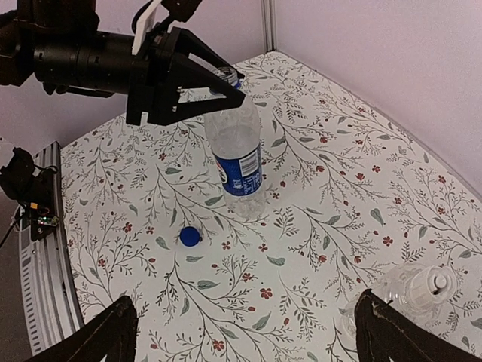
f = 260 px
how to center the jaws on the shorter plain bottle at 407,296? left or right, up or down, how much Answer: right: 13.1cm / down: 6.6cm
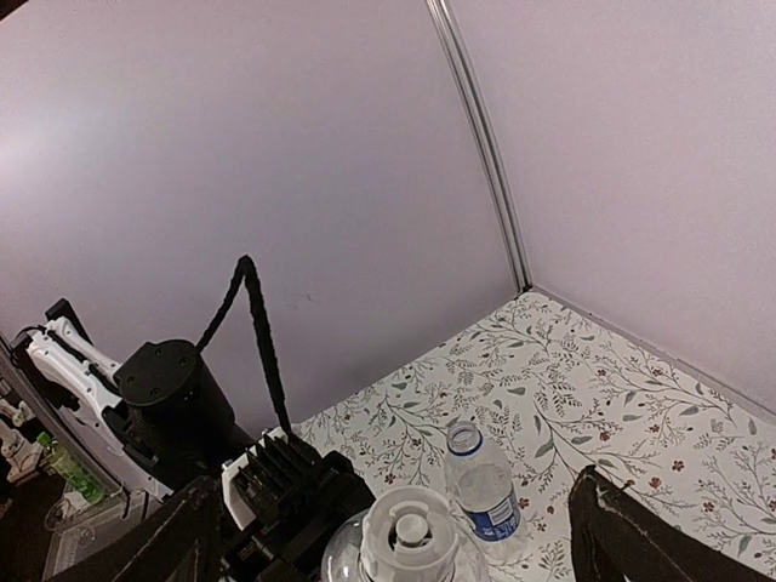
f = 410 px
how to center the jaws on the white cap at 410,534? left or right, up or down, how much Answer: right: 0.5cm / down: 3.0cm
